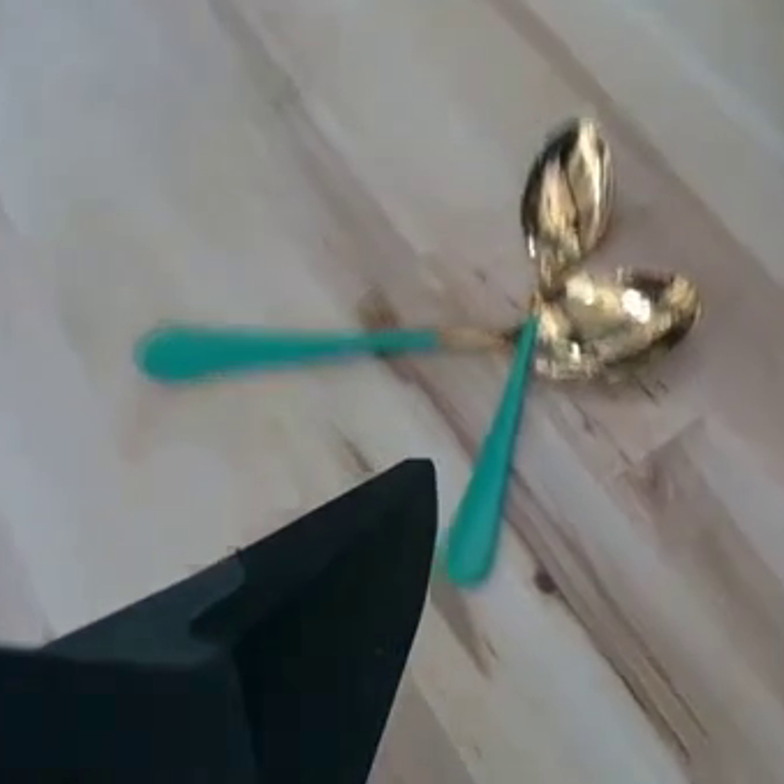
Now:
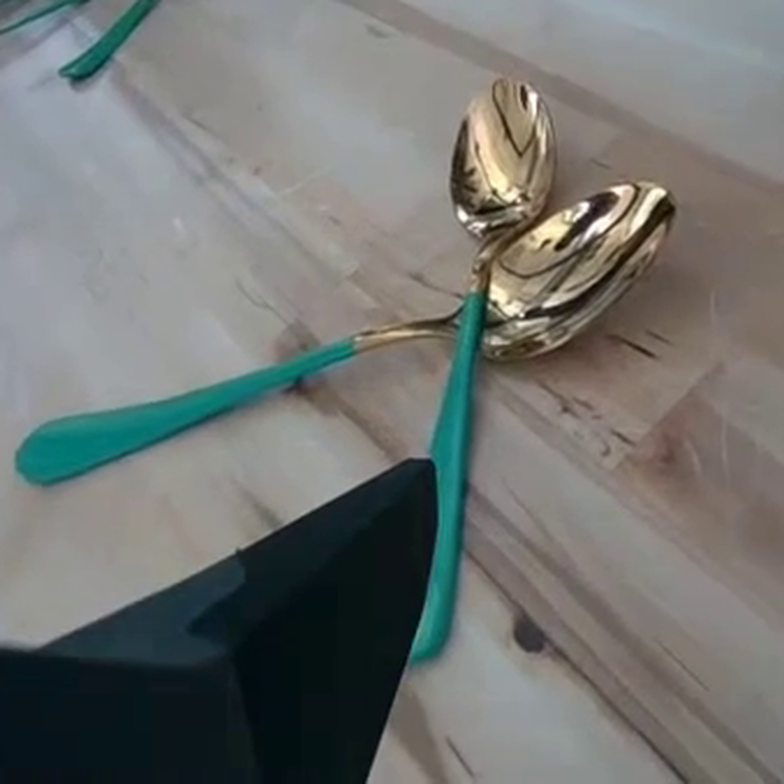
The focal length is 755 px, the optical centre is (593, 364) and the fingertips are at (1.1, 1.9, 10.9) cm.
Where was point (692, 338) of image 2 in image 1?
[684, 392]
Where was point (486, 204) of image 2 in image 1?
[548, 236]
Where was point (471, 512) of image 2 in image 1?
[512, 489]
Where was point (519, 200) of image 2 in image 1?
[575, 242]
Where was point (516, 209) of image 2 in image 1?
[571, 246]
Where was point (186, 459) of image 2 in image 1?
[288, 392]
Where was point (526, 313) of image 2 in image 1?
[575, 354]
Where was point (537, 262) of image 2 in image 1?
[589, 316]
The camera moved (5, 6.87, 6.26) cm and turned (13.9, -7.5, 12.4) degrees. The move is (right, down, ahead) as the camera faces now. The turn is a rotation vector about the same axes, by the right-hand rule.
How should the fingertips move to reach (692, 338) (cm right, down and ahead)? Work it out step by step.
Same point in image 1: (684, 392)
Lens distortion: small
Without the rotation = (684, 392) rotated by (-13.9, 7.5, -12.4) degrees = (816, 550)
Parallax in y = 550 − 338 = 212 px
Pixels from centre = 550 − 364 = 186 px
Depth = (focal length × move down − pixels from centre × move ahead) / parallax = (755 × 6.87 − 186 × 6.26) / 212 = (5186.85 − 1164.36) / 212 = 4022.49 / 212 = 19.0 cm
Right of the camera = (x − centre x) × depth / focal length = (692 − 593) × 19.0 / 755 = 2.5 cm
Down from the camera = (y − centre y) × depth / focal length = (338 − 364) × 19.0 / 755 = -0.7 cm
Offset = (right, down, depth) − fingertips = (2.5, -0.7, 19.0) − (1.1, 1.9, 10.9) = (1.4, -2.6, 8.1) cm
Between the fingers? no
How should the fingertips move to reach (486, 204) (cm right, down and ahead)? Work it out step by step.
Same point in image 1: (548, 236)
Lens distortion: small
Without the rotation = (548, 236) rotated by (-13.9, 7.5, -12.4) degrees = (640, 421)
Parallax in y = 421 − 204 = 217 px
Pixels from centre = 421 − 364 = 57 px
Depth = (focal length × move down − pixels from centre × move ahead) / parallax = (755 × 6.87 − 57 × 6.26) / 217 = (5186.85 − 356.82) / 217 = 4830.03 / 217 = 22.3 cm
Right of the camera = (x − centre x) × depth / focal length = (486 − 593) × 22.3 / 755 = -3.2 cm
Down from the camera = (y − centre y) × depth / focal length = (204 − 364) × 22.3 / 755 = -4.7 cm
Offset = (right, down, depth) − fingertips = (-3.2, -4.7, 22.3) − (1.1, 1.9, 10.9) = (-4.3, -6.6, 11.4) cm
Between the fingers? no
